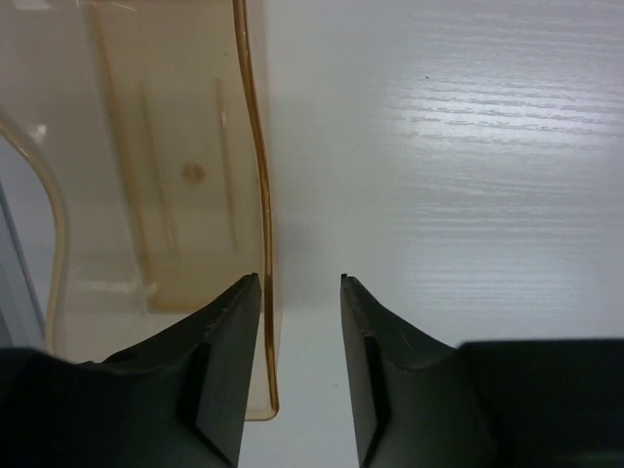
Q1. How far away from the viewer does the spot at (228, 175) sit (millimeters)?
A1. 173 mm

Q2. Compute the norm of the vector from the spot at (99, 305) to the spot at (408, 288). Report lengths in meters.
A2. 0.163 m

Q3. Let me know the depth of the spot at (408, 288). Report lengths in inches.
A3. 7.7 in

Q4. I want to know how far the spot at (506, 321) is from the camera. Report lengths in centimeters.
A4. 20.3 cm

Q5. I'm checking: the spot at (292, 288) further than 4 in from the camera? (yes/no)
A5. yes

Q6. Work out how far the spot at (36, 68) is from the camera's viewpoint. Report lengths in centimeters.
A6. 15.7 cm

